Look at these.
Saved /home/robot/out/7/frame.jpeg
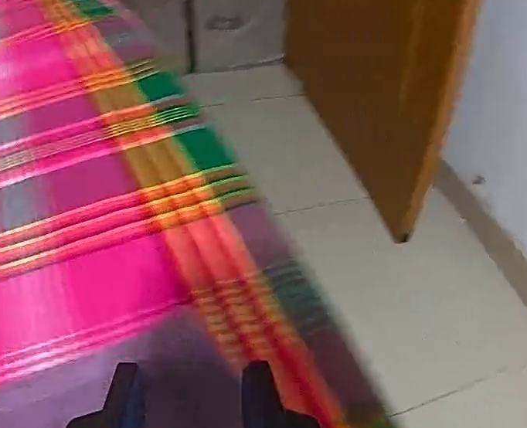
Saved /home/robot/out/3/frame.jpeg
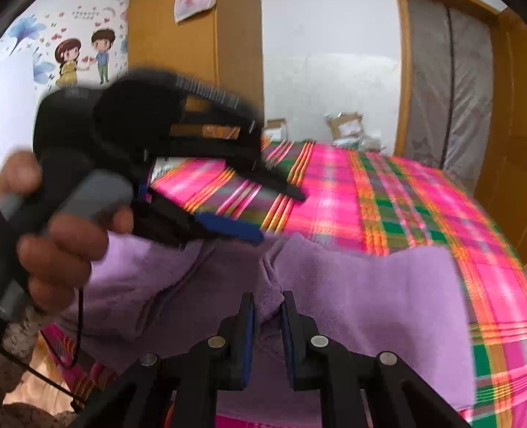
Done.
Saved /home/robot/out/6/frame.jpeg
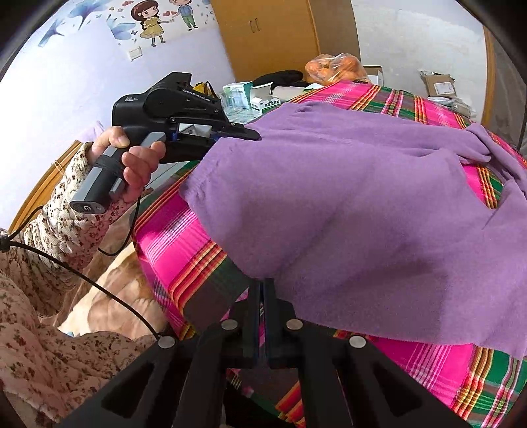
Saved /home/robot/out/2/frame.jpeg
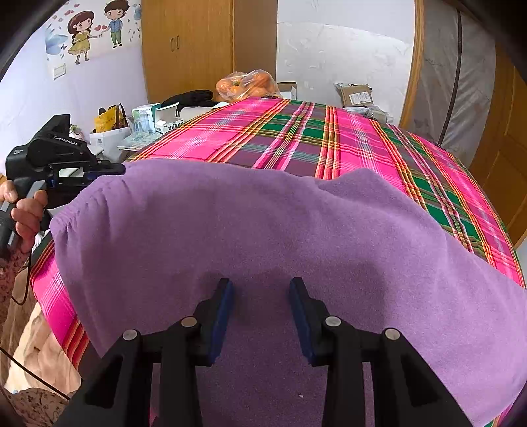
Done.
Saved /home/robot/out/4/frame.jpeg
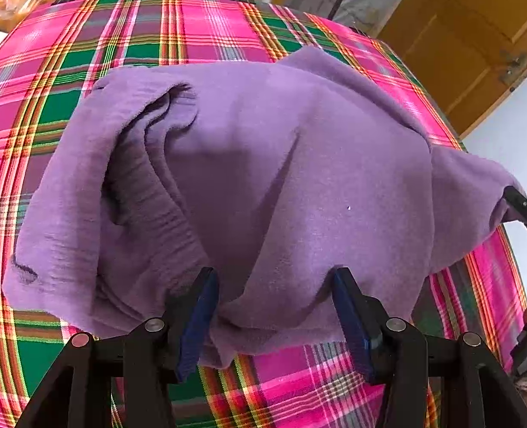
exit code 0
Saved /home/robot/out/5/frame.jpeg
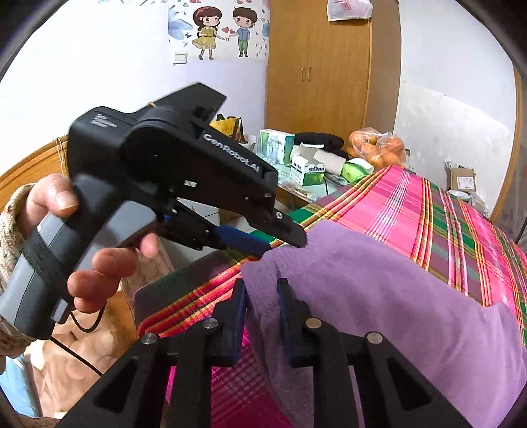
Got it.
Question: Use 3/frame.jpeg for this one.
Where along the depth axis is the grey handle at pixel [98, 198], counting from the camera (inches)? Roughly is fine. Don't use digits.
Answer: three inches

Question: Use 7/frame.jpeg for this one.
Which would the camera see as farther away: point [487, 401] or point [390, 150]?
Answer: point [390, 150]

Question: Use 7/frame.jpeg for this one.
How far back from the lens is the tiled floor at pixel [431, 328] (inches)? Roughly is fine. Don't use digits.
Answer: forty inches

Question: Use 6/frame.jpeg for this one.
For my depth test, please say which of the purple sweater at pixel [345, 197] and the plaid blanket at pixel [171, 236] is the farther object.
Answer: the plaid blanket

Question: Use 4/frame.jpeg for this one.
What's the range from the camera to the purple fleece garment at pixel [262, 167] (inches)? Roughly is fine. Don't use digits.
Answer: six inches

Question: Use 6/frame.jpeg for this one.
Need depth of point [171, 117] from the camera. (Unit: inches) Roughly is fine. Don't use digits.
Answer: seven inches

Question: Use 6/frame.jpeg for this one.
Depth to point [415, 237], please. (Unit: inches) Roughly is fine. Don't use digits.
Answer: five inches

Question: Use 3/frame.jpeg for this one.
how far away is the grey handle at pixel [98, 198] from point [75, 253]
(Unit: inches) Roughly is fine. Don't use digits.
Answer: one inch

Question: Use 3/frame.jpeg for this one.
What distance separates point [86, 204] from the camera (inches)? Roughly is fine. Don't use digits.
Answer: three inches

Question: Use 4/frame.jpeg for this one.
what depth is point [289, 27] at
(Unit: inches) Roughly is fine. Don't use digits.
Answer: fourteen inches

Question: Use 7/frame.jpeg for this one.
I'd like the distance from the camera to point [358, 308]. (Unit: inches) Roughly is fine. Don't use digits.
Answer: forty-one inches

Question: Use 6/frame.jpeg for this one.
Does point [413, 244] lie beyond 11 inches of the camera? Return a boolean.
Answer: false

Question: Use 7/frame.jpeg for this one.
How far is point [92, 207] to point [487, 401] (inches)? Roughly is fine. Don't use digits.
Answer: thirty-eight inches

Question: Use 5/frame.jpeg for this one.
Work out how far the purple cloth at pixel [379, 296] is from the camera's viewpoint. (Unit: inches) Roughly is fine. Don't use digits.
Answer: five inches

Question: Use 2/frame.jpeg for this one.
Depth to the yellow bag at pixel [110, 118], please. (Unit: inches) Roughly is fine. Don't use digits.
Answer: thirty-one inches

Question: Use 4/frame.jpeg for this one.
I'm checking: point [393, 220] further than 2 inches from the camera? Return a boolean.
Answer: true

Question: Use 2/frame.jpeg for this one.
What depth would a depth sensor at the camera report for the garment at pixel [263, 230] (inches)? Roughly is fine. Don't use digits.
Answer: six inches

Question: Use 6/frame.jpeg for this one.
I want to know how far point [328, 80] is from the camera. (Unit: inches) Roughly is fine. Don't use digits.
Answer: twenty-five inches

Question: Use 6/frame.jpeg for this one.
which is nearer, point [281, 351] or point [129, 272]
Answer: point [281, 351]

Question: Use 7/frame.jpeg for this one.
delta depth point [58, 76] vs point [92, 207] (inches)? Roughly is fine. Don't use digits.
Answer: four inches

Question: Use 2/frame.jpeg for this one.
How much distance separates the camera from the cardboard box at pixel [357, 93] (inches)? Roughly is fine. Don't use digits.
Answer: thirty-seven inches

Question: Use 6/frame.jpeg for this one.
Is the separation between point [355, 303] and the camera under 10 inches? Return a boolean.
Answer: true

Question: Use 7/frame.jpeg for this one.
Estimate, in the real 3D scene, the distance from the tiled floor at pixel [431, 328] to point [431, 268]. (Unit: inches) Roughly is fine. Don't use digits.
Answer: seven inches

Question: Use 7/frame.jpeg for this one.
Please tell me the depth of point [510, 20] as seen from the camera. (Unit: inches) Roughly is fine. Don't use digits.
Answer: thirty-seven inches

